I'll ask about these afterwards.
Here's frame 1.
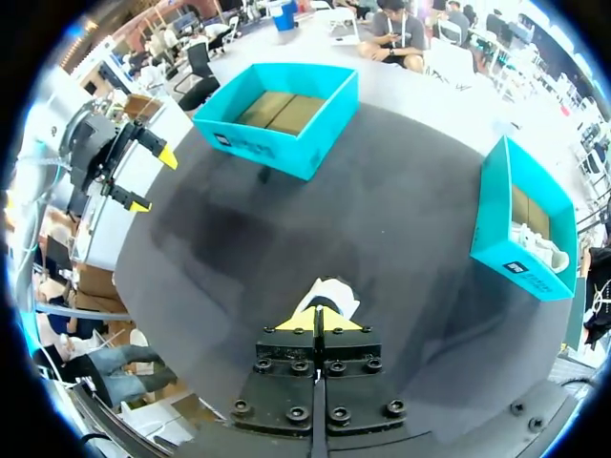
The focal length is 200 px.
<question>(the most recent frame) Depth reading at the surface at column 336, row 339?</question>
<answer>76 mm</answer>
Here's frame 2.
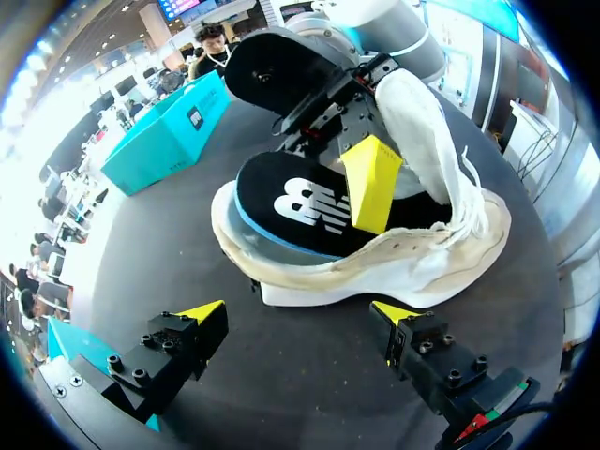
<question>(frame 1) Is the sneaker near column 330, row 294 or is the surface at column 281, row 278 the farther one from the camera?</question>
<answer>the surface at column 281, row 278</answer>
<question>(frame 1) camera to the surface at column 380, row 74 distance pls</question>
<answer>556 mm</answer>
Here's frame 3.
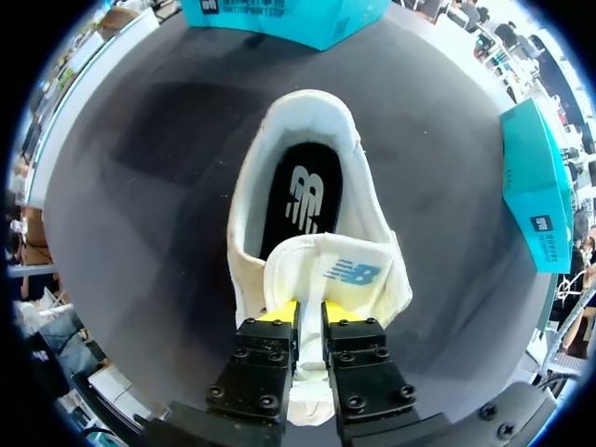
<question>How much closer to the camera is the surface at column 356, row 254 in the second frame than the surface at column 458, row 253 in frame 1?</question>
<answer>259 mm</answer>
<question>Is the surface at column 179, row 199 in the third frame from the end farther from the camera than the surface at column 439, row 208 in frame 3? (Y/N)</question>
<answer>Y</answer>
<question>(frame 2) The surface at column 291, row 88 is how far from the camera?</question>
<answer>119 mm</answer>
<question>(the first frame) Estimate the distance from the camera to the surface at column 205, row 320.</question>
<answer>389 mm</answer>
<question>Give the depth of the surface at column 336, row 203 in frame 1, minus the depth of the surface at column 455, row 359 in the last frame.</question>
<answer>221 mm</answer>
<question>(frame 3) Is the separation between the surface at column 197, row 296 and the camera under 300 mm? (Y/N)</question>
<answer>Y</answer>
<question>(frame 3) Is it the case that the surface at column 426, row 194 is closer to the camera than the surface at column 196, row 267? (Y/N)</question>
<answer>N</answer>
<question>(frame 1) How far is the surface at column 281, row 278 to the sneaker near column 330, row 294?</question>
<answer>154 mm</answer>
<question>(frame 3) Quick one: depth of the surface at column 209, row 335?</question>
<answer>174 mm</answer>
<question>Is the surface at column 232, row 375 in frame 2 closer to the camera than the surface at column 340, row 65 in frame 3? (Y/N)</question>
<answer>Y</answer>
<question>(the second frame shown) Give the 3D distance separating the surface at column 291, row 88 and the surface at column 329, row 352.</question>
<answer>224 mm</answer>
